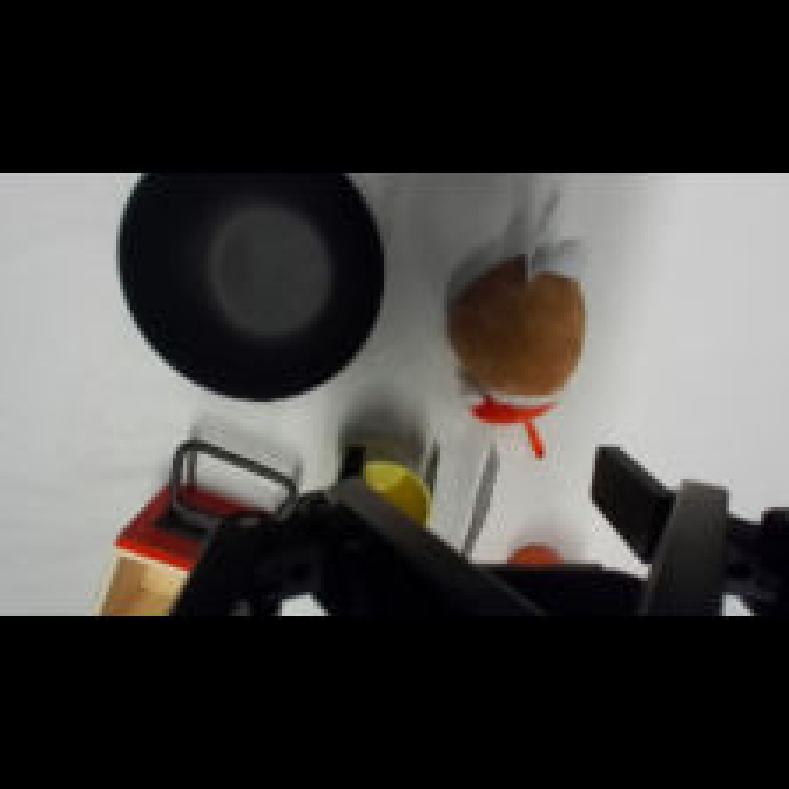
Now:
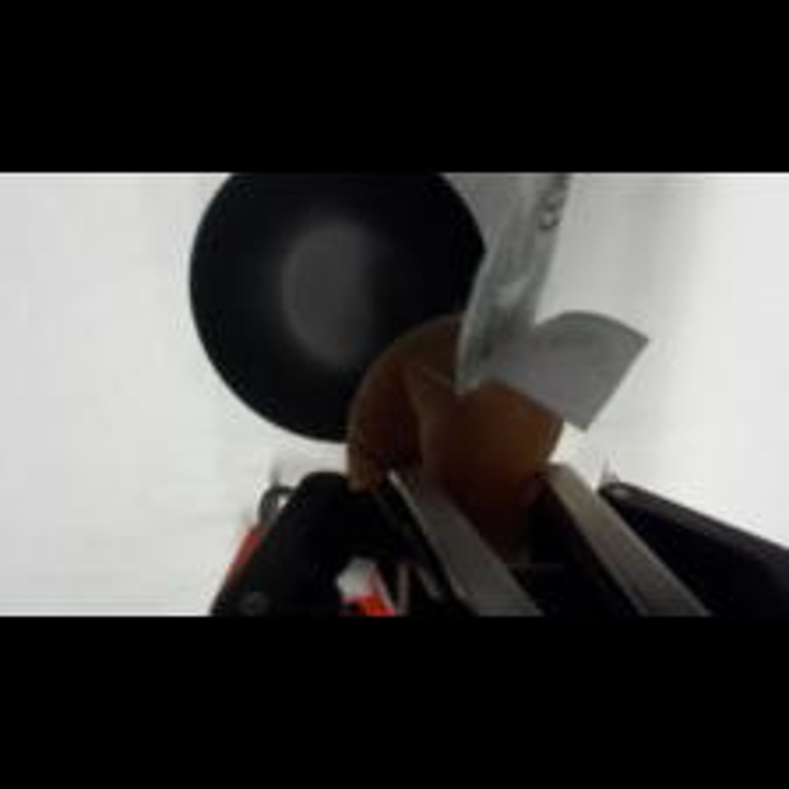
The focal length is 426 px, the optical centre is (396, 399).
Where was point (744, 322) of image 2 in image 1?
[611, 329]
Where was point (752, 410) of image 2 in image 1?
[616, 406]
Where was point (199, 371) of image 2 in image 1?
[128, 331]
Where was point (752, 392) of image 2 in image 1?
[616, 391]
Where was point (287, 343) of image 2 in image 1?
[212, 312]
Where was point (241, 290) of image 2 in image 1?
[170, 258]
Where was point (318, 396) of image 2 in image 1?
[236, 361]
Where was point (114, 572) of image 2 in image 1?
[32, 518]
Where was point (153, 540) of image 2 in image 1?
[73, 489]
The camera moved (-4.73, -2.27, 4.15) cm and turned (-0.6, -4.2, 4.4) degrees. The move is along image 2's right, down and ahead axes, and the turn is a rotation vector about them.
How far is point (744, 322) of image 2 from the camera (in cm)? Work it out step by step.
In image 1: (611, 329)
Lens distortion: small
With the camera's turn undone = (611, 329) rotated by (0.6, 4.2, -4.4) degrees = (646, 303)
Parallax in x = 646 - 744 = -98 px
Pixels from centre = 646 - 396 = 250 px
Depth = (focal length * move right - pixels from centre * move ahead) / parallax = (426 * (-4.73) - 250 * 4.15) / (-98) = (-2014.98 - 1037.5) / (-98) = -3052.48 / (-98) = 31.1 cm
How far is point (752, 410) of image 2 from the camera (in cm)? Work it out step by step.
In image 1: (616, 406)
Lens distortion: small
With the camera's turn undone = (616, 406) rotated by (0.6, 4.2, -4.4) degrees = (657, 383)
Parallax in x = 657 - 752 = -95 px
Pixels from centre = 657 - 396 = 261 px
Depth = (focal length * move right - pixels from centre * move ahead) / parallax = (426 * (-4.73) - 261 * 4.15) / (-95) = (-2014.98 - 1083.15) / (-95) = -3098.13 / (-95) = 32.6 cm
